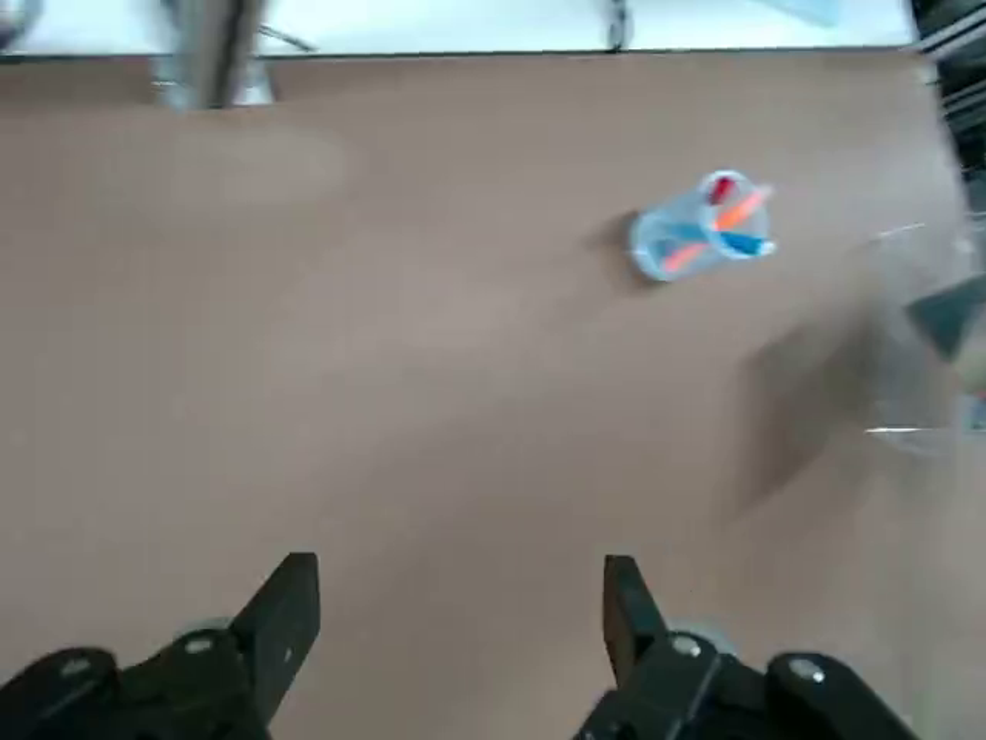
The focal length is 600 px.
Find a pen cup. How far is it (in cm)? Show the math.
Pixel: (701, 232)
Edge pixels: (627, 243), (767, 206)
Apparent size = √((767 − 627)² + (243 − 206)²) = 145 px
True size ≈ 14.5 cm
Distance = focal length × true size ÷ apparent size = 600 × 14.5 ÷ 145 = 60.0 cm
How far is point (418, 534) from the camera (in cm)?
48.9
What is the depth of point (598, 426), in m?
0.596
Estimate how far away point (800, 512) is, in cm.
74.4
